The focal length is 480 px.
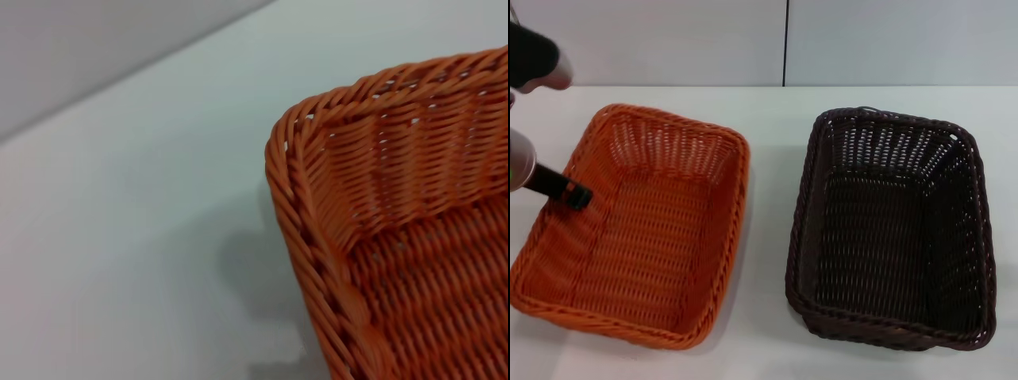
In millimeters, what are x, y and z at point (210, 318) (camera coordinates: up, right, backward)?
(-89, -26, -338)

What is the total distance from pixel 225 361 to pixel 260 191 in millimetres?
128

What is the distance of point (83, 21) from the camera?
400 millimetres

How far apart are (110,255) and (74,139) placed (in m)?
0.126

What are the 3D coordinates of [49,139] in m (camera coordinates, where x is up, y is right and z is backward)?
(0.048, -0.181, -0.444)

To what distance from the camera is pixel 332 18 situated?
0.438 metres

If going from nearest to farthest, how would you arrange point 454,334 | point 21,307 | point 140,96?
point 454,334, point 21,307, point 140,96

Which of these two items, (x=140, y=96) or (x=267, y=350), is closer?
(x=267, y=350)

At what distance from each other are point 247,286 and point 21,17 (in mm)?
269

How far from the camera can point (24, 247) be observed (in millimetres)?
394

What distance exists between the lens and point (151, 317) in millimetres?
346

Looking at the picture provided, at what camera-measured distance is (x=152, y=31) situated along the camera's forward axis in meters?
0.435

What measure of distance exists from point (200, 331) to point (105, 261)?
96mm

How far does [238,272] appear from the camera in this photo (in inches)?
13.77

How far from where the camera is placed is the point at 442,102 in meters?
0.281

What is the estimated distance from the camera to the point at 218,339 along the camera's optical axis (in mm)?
331

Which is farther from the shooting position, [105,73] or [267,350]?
[105,73]

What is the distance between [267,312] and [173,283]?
0.072 meters

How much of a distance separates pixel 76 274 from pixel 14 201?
99 millimetres

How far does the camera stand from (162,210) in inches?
15.13

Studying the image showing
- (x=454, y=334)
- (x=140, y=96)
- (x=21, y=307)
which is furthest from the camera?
(x=140, y=96)

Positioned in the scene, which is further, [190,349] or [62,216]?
[62,216]

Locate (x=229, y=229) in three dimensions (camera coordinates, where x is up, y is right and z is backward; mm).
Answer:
(-29, -14, -366)
